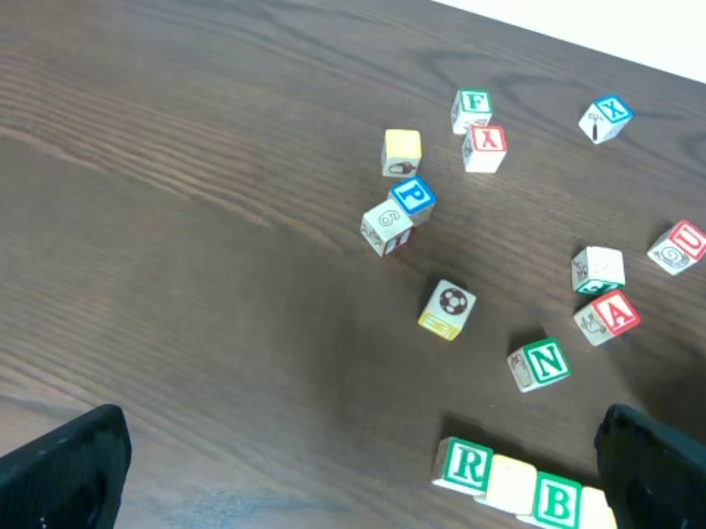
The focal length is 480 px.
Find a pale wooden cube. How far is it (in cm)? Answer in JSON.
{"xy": [387, 222], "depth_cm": 38.1}
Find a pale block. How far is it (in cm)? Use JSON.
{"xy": [449, 307], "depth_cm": 35.4}
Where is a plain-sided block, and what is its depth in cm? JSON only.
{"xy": [596, 263], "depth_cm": 38.3}
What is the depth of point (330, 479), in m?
0.325
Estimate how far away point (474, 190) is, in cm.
44.0
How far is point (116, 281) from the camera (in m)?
0.372
